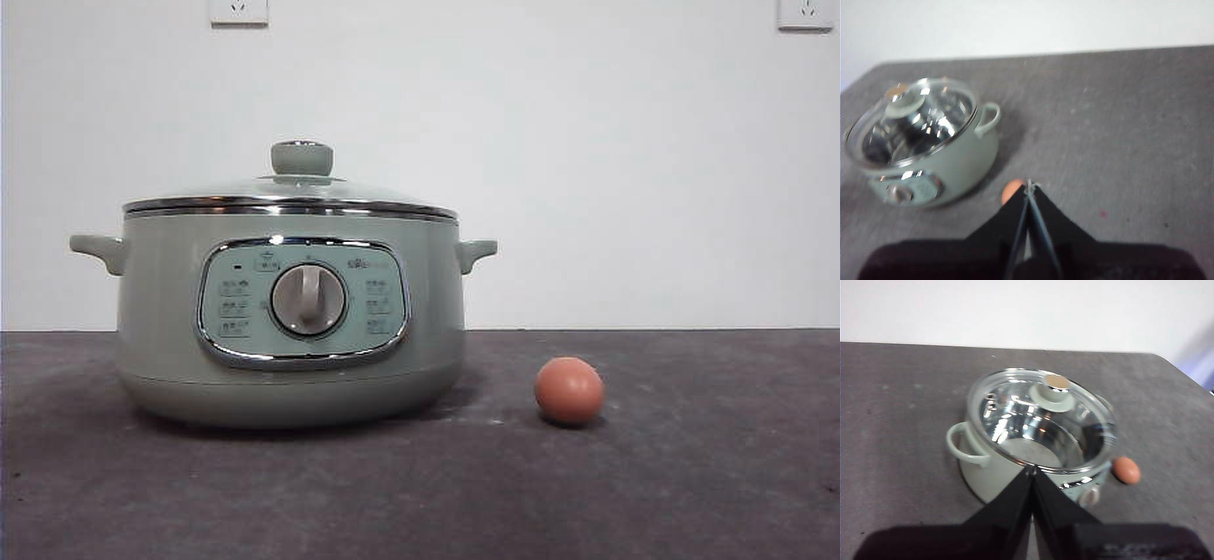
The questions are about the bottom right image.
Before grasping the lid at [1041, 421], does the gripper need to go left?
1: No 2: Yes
1: No
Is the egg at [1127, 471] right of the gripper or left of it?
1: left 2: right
2: right
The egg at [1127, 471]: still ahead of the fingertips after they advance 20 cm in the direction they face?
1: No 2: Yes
2: Yes
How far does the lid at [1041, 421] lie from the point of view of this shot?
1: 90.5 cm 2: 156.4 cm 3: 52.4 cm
3: 52.4 cm
